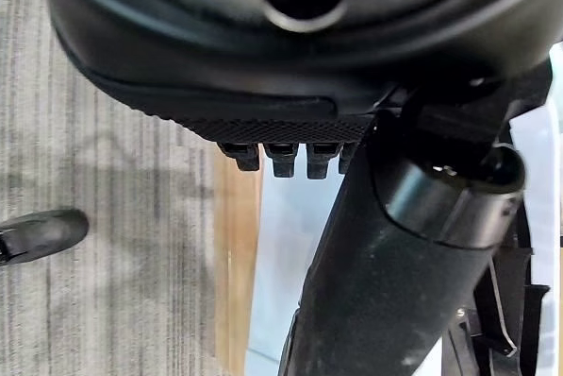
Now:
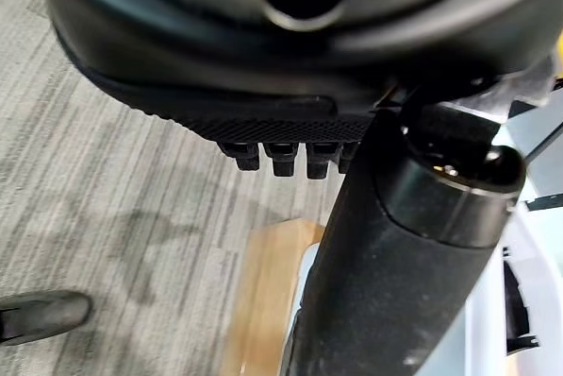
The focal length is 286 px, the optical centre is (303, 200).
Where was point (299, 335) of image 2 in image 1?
on the gripper
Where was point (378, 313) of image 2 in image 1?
on the gripper
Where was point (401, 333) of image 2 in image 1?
on the gripper
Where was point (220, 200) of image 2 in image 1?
hidden
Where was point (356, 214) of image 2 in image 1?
on the gripper
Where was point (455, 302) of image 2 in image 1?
on the gripper
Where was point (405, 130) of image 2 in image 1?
on the gripper
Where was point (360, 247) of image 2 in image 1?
on the gripper
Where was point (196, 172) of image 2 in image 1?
hidden
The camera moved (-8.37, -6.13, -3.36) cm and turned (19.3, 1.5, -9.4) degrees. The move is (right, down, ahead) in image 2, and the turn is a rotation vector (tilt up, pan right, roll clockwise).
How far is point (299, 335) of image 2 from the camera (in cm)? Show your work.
Same point in image 1: it moves with the camera, so can't triangulate
Estimated depth ~ 8.5 cm
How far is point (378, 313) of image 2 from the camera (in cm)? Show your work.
Same point in image 1: it moves with the camera, so can't triangulate
Estimated depth ~ 7.0 cm
